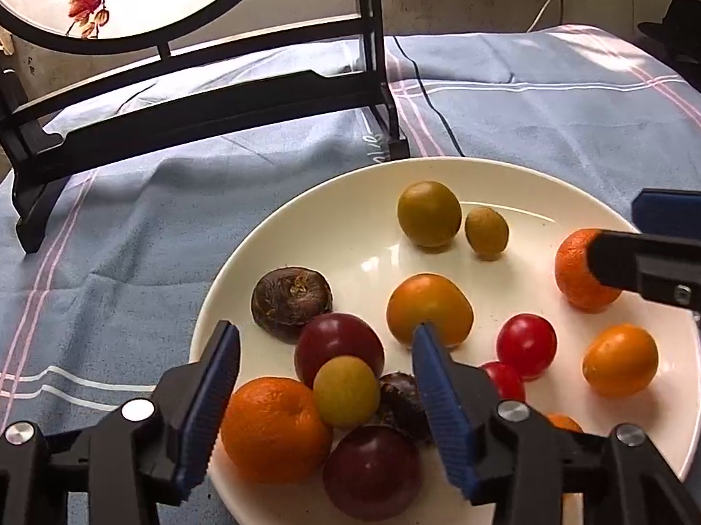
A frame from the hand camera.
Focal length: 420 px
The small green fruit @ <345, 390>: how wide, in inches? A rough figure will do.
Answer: 1
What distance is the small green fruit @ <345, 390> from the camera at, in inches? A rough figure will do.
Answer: 6
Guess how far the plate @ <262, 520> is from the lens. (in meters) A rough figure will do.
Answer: 0.13
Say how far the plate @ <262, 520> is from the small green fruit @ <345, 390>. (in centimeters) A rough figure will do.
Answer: 6
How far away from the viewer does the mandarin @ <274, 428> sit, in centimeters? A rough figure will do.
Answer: 14
